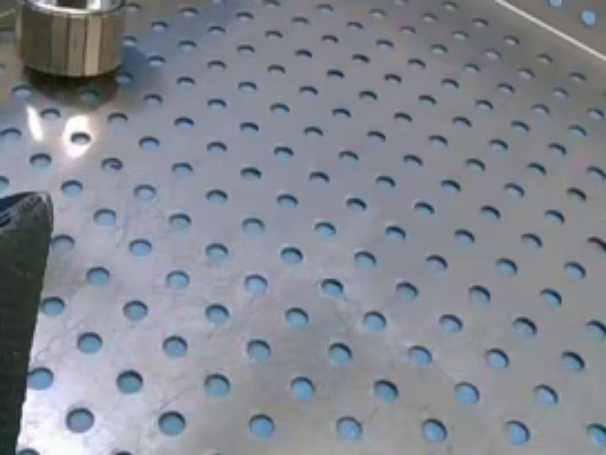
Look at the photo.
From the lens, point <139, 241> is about 25 centimetres away.
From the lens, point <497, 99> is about 32 centimetres away.
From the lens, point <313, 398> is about 22 centimetres away.
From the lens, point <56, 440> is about 20 centimetres away.
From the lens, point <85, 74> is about 28 centimetres away.
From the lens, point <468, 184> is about 29 centimetres away.
